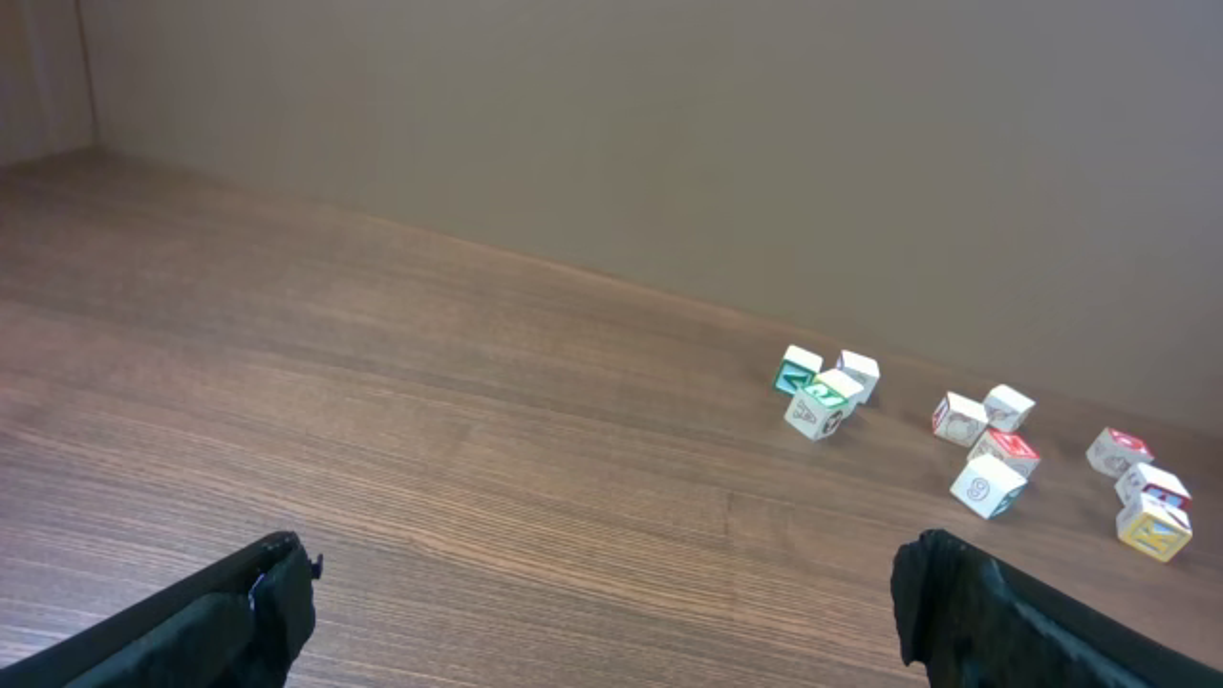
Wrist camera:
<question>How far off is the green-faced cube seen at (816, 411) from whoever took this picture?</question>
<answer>451 mm, roughly.</answer>
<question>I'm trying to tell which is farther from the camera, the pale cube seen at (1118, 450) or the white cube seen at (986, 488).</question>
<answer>The pale cube is the farther one.</answer>
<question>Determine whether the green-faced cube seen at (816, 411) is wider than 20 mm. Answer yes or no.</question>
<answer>Yes.</answer>
